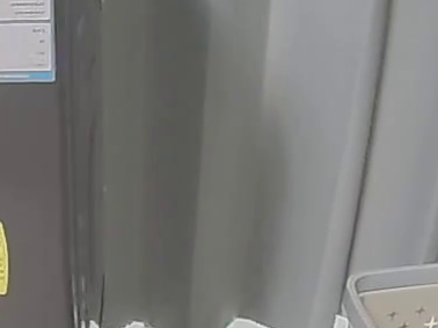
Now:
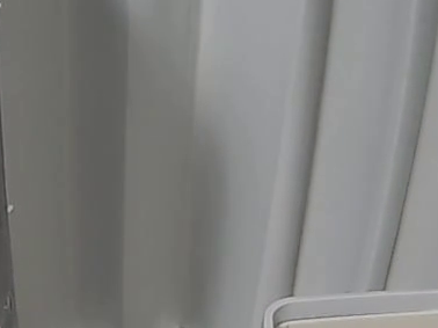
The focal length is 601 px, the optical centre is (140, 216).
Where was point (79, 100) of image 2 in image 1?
[156, 91]
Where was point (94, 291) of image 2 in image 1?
[163, 277]
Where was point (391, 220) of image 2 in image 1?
out of view
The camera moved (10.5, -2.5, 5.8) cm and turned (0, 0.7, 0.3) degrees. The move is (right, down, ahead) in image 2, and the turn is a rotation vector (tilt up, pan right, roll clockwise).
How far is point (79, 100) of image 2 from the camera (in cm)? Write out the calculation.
Same point in image 1: (156, 91)
Lens distortion: small
Without the rotation = (156, 91) rotated by (0, -0.7, -0.3) degrees = (148, 91)
Disparity in x = 148 - 79 = 69 px
Pixels from centre = 148 - 140 = 8 px
Depth = (focal length * move right - pixels from centre * move ahead) / disparity = (601 * 10.5 - 8 * 5.8) / 69 = (6310.5 - 46.4) / 69 = 6264.1 / 69 = 90.8 cm
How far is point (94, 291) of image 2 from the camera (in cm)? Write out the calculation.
Same point in image 1: (163, 277)
Lens distortion: small
Without the rotation = (163, 277) rotated by (0, -0.7, -0.3) degrees = (156, 277)
Disparity in x = 156 - 94 = 62 px
Pixels from centre = 156 - 140 = 16 px
Depth = (focal length * move right - pixels from centre * move ahead) / disparity = (601 * 10.5 - 16 * 5.8) / 62 = (6310.5 - 92.8) / 62 = 6217.7 / 62 = 100.3 cm
